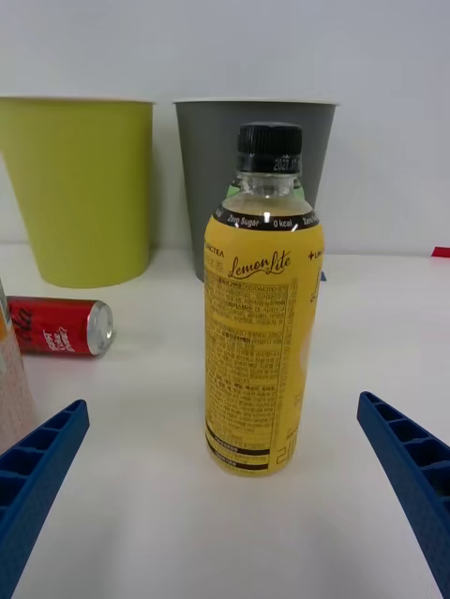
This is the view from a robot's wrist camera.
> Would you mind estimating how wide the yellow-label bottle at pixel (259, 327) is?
6.0 cm
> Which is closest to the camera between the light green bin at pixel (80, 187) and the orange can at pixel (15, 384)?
The orange can
